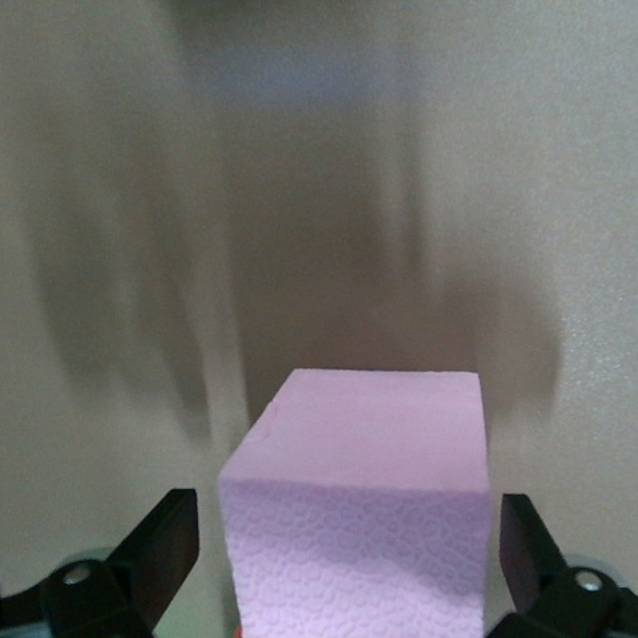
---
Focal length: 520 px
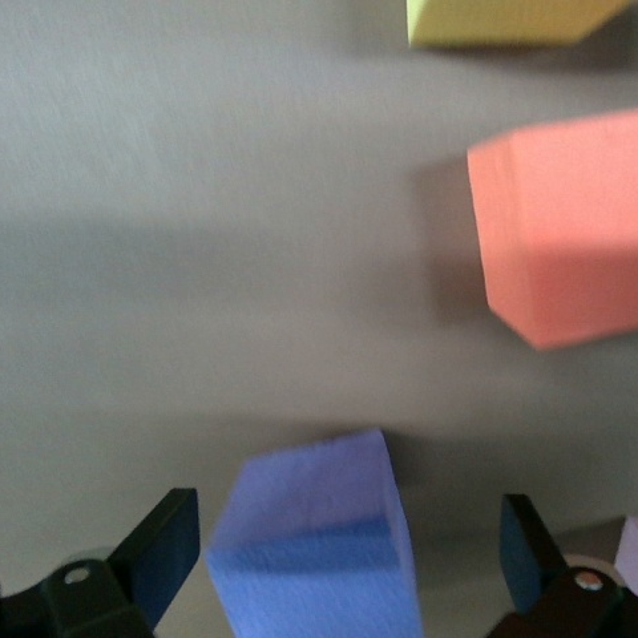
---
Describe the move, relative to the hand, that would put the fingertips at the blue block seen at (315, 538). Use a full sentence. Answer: Relative to the gripper's fingertips, the blue block seen at (315, 538) is positioned 11 mm to the left, 4 mm down and 3 mm back.
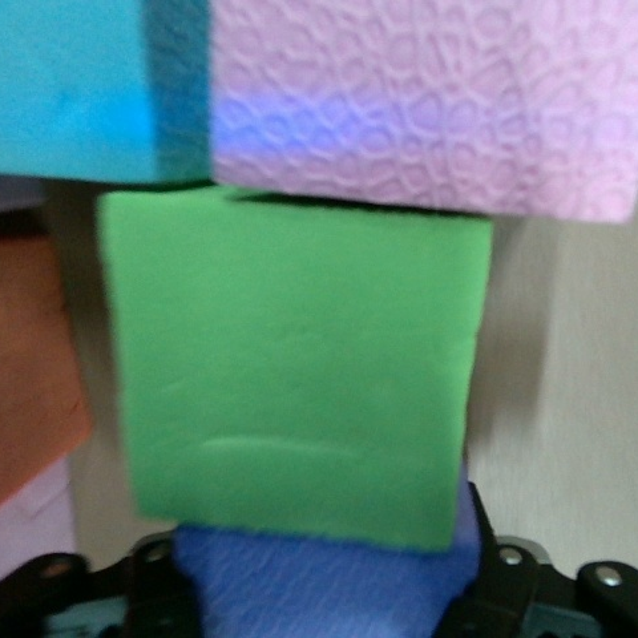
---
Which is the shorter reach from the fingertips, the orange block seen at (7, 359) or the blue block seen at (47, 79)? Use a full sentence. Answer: Between the orange block seen at (7, 359) and the blue block seen at (47, 79), the closer to the fingers is the orange block.
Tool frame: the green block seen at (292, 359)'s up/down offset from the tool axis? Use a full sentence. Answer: In the wrist view, the vertical jog that puts the tool tip in line with the green block seen at (292, 359) is 64 mm up.
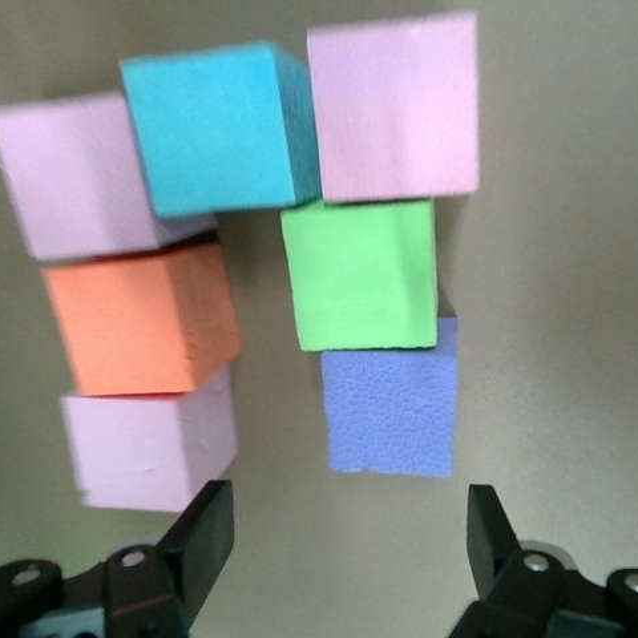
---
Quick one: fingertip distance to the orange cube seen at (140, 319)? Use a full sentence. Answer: From the fingertips, the distance to the orange cube seen at (140, 319) comes to 128 mm.
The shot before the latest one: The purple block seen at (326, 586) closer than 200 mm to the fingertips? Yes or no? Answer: yes
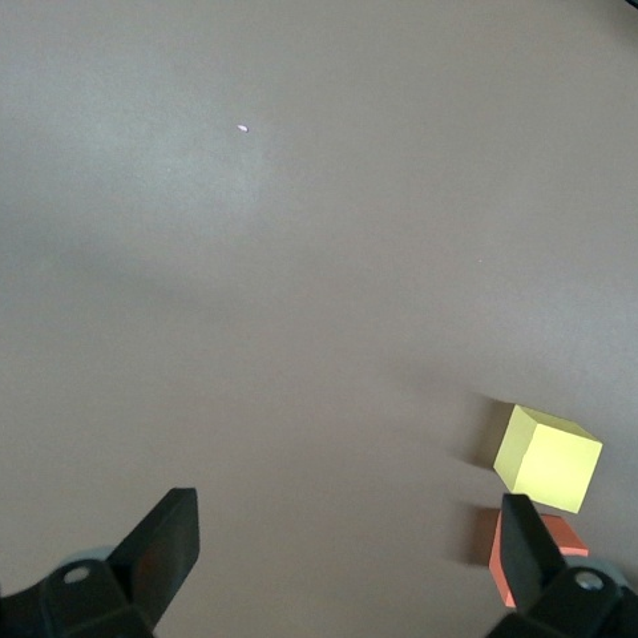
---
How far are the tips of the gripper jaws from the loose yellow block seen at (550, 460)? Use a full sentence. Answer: From the end effector fingertips to the loose yellow block seen at (550, 460) it is 299 mm.
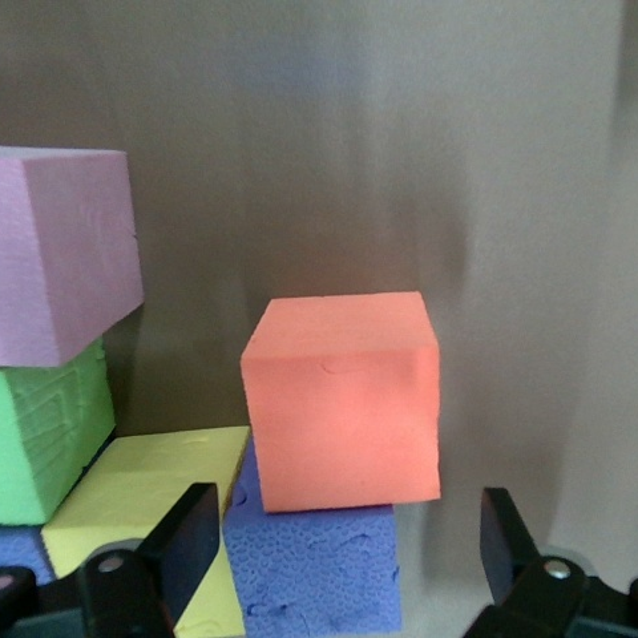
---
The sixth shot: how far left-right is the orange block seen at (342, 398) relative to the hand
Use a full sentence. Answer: The sideways correction needed to align the end effector with the orange block seen at (342, 398) is 2 mm to the left.
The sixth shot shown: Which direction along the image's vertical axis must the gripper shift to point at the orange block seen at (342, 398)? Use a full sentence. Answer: For the fingers to point right at the orange block seen at (342, 398), the wrist-cam view says move up.
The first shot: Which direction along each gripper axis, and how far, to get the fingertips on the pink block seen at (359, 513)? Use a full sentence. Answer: Using the gripper's own axes, the move from the fingertips to the pink block seen at (359, 513) is 6 mm to the right, 28 mm up and 56 mm back.
